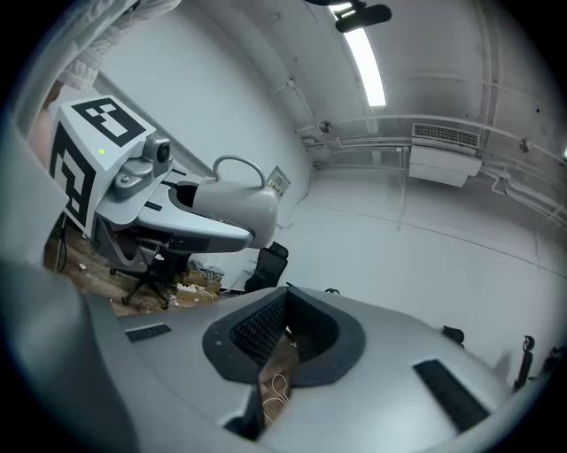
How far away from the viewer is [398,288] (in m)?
1.16

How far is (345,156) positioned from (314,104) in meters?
1.11

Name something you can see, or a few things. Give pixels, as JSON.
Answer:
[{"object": "cup", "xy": [238, 202]}]

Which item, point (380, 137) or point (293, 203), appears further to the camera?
point (293, 203)

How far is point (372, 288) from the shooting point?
1.33m

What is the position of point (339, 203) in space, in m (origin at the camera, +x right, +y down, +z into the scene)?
(0.917, -0.343, 2.120)

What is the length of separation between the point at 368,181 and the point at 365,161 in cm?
43.7

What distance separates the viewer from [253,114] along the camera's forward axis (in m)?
1.52

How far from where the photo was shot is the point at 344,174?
2.32 metres

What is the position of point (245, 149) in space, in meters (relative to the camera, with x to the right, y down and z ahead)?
(-0.514, -0.991, 1.606)

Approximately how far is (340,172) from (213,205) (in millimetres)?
2714

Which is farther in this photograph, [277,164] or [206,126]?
[277,164]

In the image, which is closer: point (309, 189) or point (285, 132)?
point (285, 132)

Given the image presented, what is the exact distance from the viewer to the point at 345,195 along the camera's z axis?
2114 mm

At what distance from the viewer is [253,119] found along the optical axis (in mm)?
1540

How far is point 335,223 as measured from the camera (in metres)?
2.01

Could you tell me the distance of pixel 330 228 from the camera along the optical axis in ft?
6.61

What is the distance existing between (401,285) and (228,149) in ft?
8.55
